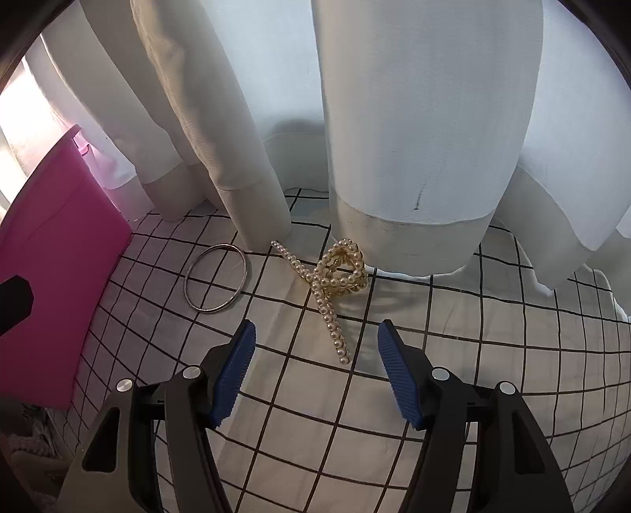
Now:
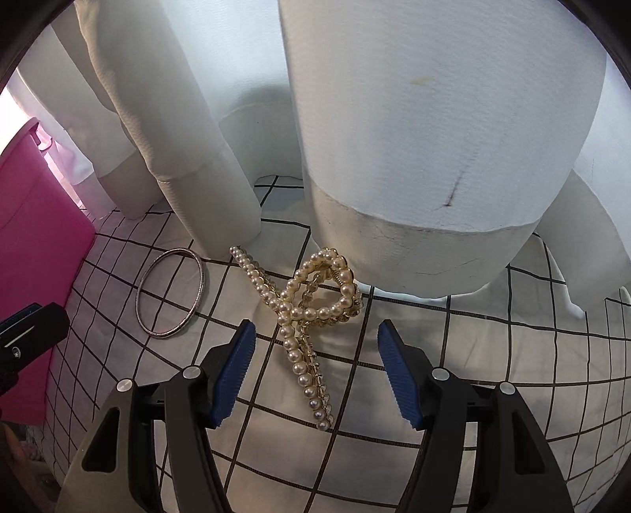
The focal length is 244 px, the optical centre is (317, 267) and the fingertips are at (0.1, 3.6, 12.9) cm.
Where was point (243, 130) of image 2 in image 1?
[275, 152]
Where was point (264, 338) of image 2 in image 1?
[297, 307]
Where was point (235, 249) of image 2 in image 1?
[275, 242]
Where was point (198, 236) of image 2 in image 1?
[245, 234]
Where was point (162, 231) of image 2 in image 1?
[204, 230]
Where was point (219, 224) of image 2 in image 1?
[263, 223]
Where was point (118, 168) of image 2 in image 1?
[165, 177]
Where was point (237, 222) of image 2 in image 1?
[276, 222]
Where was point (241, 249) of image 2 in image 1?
[279, 243]
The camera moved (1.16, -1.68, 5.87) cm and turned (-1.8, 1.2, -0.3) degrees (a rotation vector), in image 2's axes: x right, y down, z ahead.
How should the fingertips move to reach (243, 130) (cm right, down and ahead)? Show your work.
Match in image 1: (275, 152)
Lens distortion: too large to triangulate
Estimated depth ~ 16.0 cm
Right of the camera ~ -5.6 cm
Down from the camera ~ -10.6 cm
Offset = (right, down, depth) - fingertips = (-5.6, -10.6, 16.0) - (0.1, 3.6, 12.9) = (-5.7, -14.2, 3.1) cm
Would the fingertips close on that exact spot? no
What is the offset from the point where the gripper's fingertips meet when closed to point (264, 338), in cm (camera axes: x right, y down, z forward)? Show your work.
Match in image 1: (297, 307)
Lens distortion: too large to triangulate
Estimated depth ~ 14.0 cm
Right of the camera ~ -3.2 cm
Down from the camera ~ 4.3 cm
Offset = (right, down, depth) - fingertips = (-3.2, 4.3, 14.0) - (0.1, 3.6, 12.9) = (-3.3, 0.7, 1.1) cm
Would the fingertips close on that exact spot? maybe
